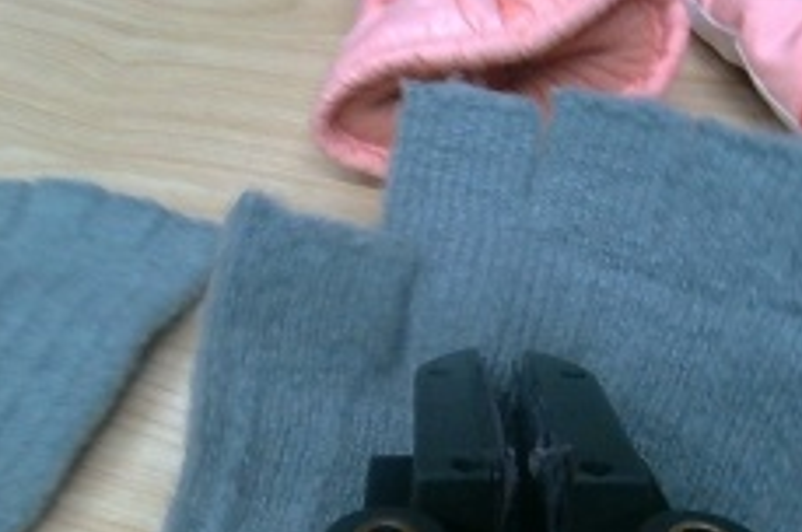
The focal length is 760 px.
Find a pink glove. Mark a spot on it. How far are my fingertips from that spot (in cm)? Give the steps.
Where the fingertips would meet: at (482, 428), depth ≈ 11.2 cm
Pink glove: at (530, 29), depth ≈ 18.7 cm
Ahead = object depth - fingertip depth = 18.7 - 11.2 = 7.5 cm
Right of the fingertips ≈ 1.8 cm
Down from the fingertips ≈ -9.4 cm
Total distance = √(ahead² + right² + down²) = √(7.5² + 1.8² + (-9.4)²) = 12.2 cm
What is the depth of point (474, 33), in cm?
18.9
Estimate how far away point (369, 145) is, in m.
0.212
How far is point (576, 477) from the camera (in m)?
0.074
